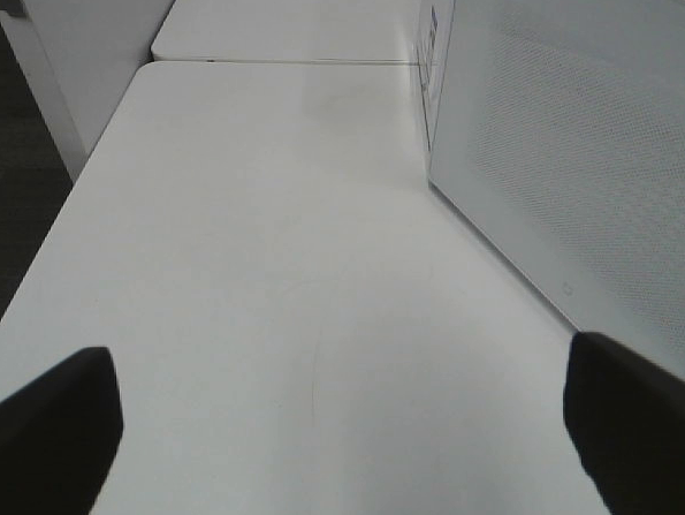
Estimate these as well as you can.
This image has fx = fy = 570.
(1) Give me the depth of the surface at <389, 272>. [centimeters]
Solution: Around 47.7 centimeters
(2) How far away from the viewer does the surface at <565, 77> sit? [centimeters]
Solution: Around 34.4 centimeters
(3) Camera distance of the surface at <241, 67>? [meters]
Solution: Around 0.688 meters
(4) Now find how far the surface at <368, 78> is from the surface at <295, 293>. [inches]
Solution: Around 12.9 inches
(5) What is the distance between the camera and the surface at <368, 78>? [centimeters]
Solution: Around 67.2 centimeters
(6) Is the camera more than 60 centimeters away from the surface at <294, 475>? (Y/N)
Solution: N
